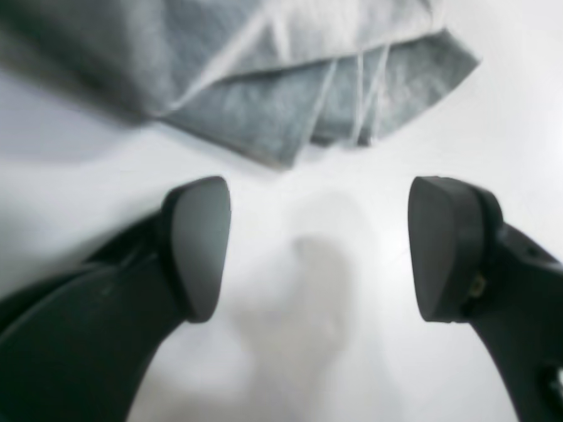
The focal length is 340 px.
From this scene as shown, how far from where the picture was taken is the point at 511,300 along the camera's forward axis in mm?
67

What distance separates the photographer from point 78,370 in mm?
65

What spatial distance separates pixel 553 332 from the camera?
0.06 metres

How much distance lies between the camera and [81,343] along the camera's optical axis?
0.216 feet

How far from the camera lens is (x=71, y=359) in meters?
0.06

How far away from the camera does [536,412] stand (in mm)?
59

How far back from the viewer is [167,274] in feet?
0.28

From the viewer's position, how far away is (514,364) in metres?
0.07

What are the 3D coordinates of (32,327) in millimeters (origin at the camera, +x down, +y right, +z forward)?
(18, -38, 58)

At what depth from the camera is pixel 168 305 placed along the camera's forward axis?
8.7cm
